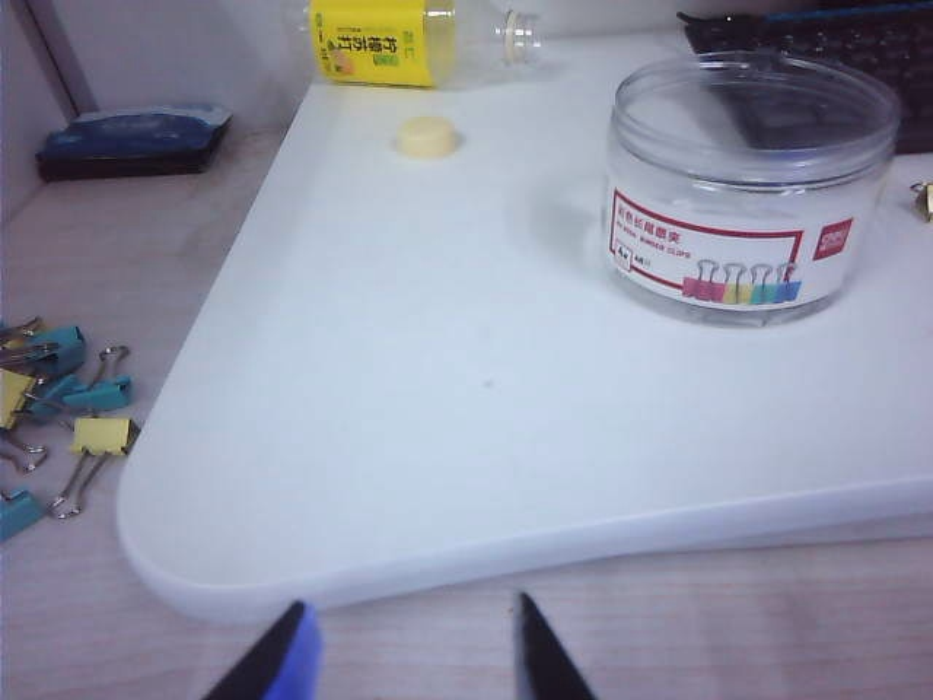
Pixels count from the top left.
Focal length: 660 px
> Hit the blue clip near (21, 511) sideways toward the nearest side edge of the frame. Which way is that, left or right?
left
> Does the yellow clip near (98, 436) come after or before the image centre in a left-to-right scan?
before
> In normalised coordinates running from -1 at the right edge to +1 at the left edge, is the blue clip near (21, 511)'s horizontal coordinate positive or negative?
positive
